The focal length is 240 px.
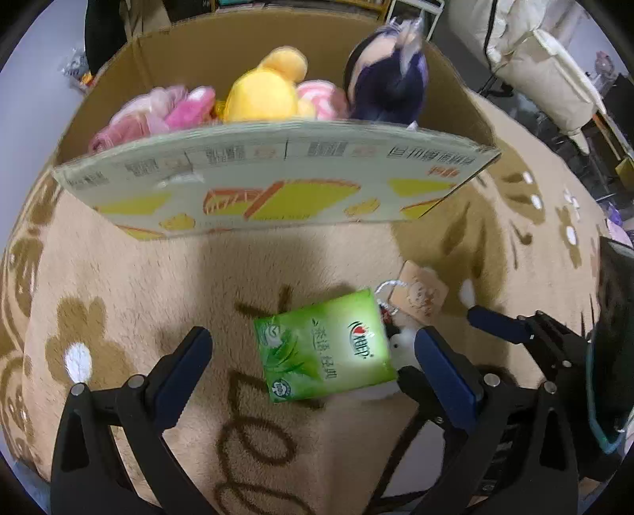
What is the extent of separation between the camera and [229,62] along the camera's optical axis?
5.94 inches

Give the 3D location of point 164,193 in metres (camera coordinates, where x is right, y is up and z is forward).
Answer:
(-0.077, 0.034, 0.106)

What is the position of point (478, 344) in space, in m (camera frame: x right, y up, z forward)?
(0.153, -0.080, 0.179)

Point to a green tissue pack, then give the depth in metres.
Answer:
[322,345], 0.125 metres

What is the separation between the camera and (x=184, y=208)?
127 millimetres

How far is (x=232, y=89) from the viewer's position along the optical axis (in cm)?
12.6

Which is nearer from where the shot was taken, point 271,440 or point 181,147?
point 181,147

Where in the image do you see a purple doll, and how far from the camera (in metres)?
(390, 85), 0.074 metres

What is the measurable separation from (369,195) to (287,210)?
0.053 metres

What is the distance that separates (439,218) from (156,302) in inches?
9.95

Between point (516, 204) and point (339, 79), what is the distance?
272 mm

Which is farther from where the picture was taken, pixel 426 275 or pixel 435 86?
pixel 426 275

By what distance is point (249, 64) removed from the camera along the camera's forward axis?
0.518 feet

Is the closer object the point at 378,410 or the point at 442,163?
the point at 442,163

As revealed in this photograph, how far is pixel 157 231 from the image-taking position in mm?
150

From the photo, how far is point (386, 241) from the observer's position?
7.63 inches

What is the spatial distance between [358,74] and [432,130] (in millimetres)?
87

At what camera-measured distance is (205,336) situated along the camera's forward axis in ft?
0.323

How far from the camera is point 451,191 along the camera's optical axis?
150mm

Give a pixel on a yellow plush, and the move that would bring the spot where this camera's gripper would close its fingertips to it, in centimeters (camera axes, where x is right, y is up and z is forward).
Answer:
[266, 93], offset (-2.6, 12.6, -1.9)

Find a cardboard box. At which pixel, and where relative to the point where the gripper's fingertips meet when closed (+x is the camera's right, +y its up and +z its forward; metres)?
(277, 186), offset (-0.018, 0.072, -0.008)
